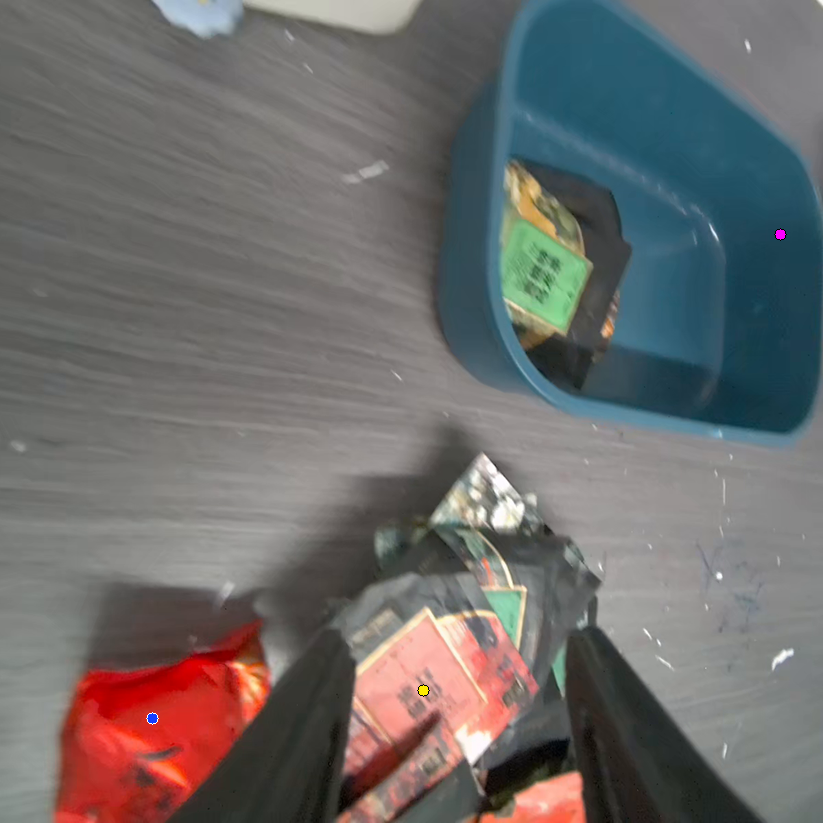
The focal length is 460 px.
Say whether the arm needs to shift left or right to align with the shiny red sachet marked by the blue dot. Left.
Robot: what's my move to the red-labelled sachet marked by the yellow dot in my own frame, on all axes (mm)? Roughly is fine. 9 millimetres to the left, 85 millimetres down, 48 millimetres forward.
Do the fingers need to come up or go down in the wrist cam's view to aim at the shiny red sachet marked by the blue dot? Down.
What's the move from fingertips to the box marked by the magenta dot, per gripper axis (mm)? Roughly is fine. 210 millimetres to the right, 43 millimetres up, 242 millimetres forward.
